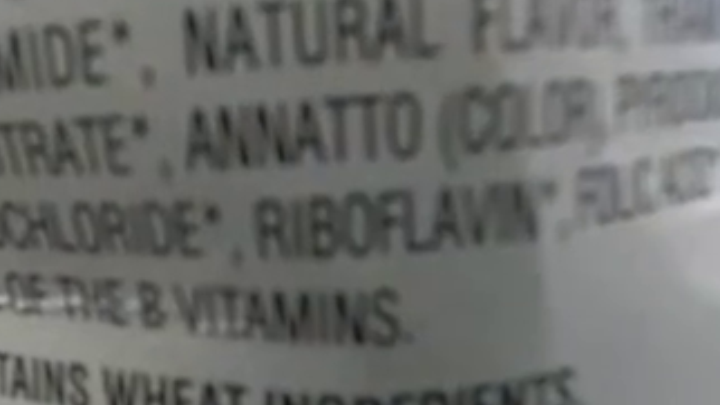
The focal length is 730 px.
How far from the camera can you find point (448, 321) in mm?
53

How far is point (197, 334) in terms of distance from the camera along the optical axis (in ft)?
0.16

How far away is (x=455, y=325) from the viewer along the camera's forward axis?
53 millimetres

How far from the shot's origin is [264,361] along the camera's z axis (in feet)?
0.17

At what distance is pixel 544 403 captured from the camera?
2.16 inches

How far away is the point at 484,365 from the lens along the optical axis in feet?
0.18

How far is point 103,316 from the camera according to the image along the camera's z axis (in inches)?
1.94

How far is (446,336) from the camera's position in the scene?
0.05 meters
